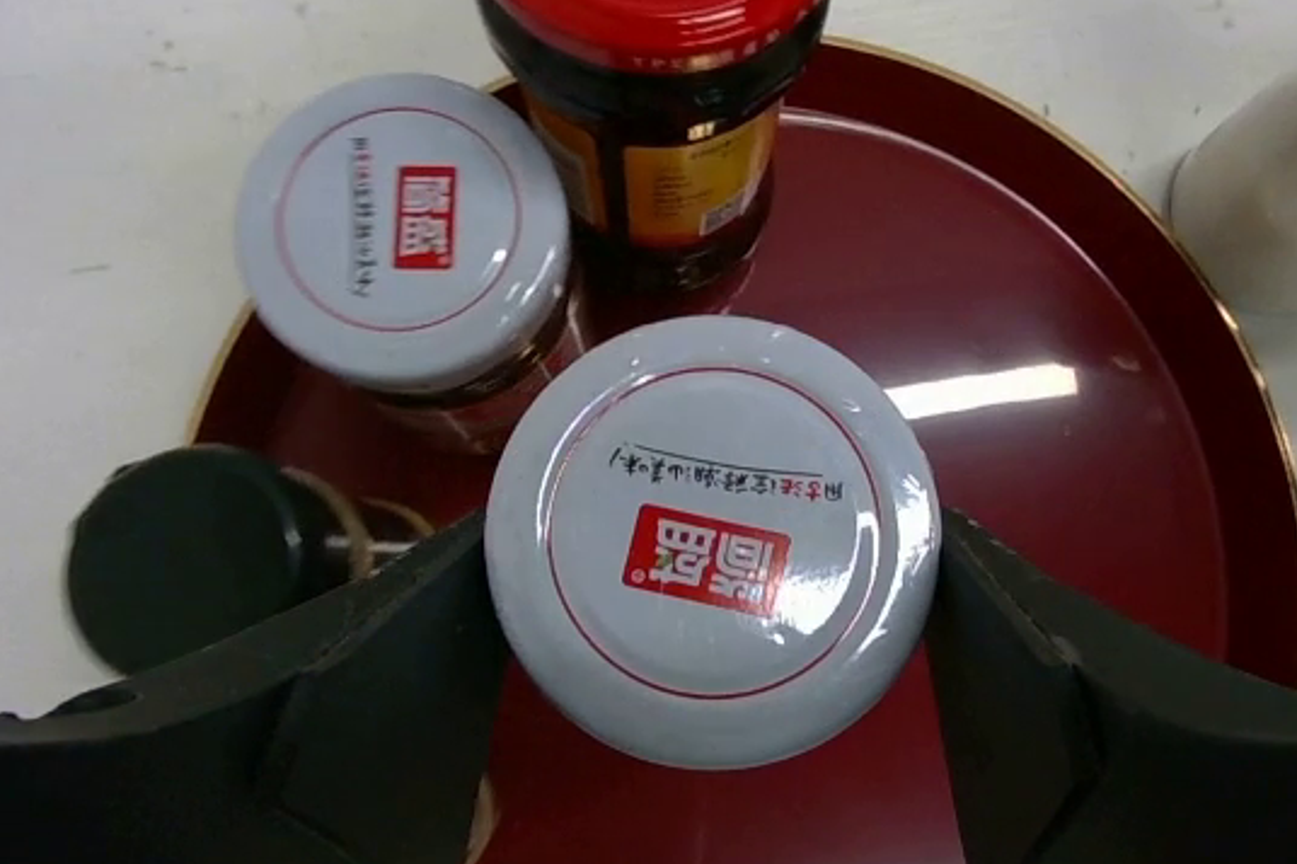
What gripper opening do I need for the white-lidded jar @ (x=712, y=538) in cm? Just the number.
5.8
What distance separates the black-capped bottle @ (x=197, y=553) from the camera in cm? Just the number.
15.2
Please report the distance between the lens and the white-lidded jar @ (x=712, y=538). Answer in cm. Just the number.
12.0
